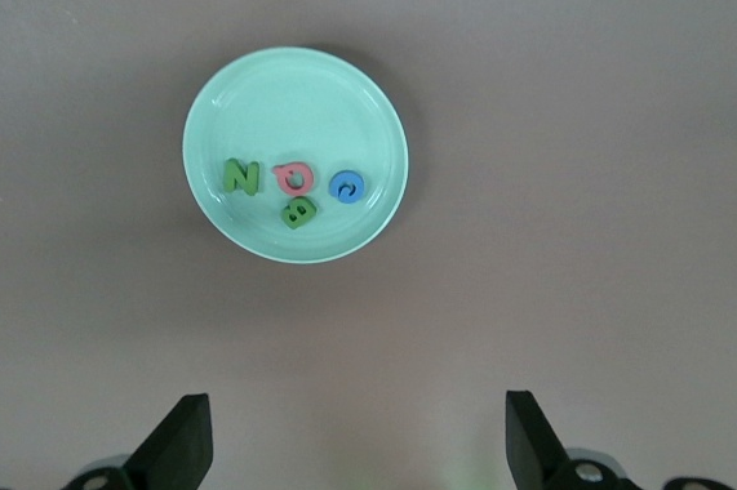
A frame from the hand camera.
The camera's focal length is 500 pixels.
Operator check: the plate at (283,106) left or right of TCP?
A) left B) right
A
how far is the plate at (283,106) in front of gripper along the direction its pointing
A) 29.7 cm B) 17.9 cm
A
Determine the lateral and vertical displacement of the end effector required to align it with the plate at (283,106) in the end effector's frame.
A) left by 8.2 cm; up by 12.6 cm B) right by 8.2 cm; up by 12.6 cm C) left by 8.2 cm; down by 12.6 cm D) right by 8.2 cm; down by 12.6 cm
A
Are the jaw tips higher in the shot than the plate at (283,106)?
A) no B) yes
A
